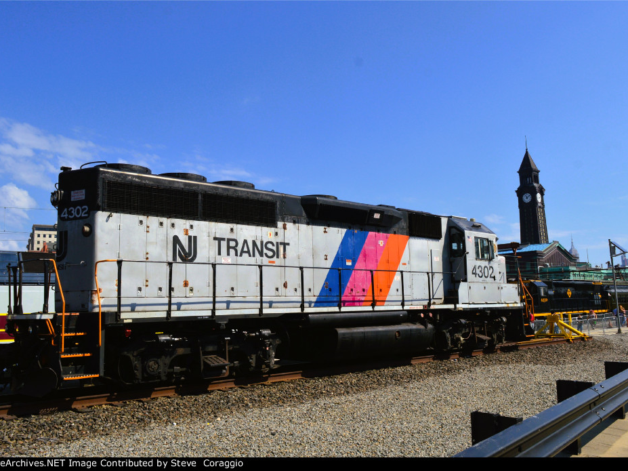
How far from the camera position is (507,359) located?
41.7ft

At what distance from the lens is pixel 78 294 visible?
8.45 m

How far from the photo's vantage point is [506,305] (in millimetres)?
15333

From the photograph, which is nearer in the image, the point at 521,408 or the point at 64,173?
the point at 521,408

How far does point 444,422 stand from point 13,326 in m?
7.11

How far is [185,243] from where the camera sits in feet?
30.6

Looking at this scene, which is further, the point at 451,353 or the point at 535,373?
the point at 451,353

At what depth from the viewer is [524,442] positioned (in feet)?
10.7

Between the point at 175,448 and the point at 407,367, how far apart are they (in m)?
7.23

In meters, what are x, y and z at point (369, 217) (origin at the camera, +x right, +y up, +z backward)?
(1.42, 0.47, -12.40)

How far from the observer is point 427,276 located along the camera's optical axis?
44.5ft

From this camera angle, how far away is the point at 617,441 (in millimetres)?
4487

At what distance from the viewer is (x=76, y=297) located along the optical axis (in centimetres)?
848

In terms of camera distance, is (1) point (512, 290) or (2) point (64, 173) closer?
(2) point (64, 173)

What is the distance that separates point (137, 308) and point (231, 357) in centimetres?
219

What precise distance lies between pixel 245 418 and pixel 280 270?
13.8ft

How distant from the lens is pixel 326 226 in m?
11.7

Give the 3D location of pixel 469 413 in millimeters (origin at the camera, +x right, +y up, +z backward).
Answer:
(2229, -2561, -6980)

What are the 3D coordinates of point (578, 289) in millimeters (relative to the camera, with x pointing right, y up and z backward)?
(18676, -3787, -34441)

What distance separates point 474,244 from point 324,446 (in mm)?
10400

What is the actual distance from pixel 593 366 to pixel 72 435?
10.9 metres

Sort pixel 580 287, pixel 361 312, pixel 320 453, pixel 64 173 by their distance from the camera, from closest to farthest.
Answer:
pixel 320 453 → pixel 64 173 → pixel 361 312 → pixel 580 287

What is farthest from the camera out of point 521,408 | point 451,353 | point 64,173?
point 451,353
